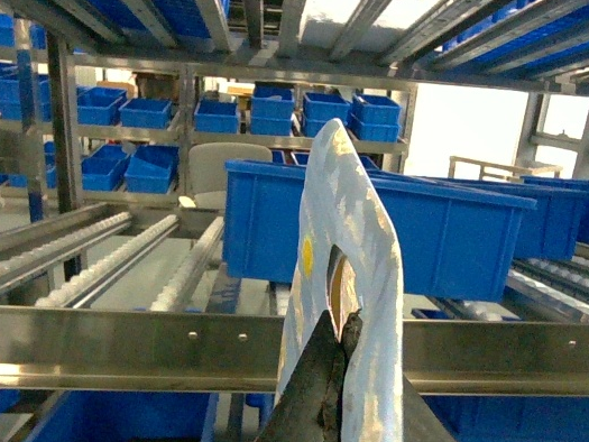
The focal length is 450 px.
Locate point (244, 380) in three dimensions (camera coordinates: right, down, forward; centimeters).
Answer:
(-6.1, 19.4, 54.8)

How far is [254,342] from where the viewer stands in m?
0.535

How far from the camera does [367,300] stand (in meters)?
0.081

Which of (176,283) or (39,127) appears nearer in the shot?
(176,283)

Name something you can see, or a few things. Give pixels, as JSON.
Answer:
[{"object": "pale gift bag", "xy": [362, 278]}]

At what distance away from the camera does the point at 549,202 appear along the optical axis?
102.9 centimetres

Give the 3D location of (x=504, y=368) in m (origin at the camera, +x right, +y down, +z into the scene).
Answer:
(0.273, 0.192, 0.582)

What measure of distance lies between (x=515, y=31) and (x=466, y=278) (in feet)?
1.747

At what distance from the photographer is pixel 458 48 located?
105.9 cm

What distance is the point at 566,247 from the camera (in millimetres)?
1072

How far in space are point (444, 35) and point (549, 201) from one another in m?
0.448

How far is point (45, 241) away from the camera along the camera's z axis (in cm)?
98.7

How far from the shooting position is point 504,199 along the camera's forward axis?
2.181 feet

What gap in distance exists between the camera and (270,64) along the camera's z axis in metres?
1.181

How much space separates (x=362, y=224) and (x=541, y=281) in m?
1.058

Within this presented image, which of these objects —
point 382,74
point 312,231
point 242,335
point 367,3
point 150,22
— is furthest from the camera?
point 382,74

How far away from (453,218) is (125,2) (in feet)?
2.372
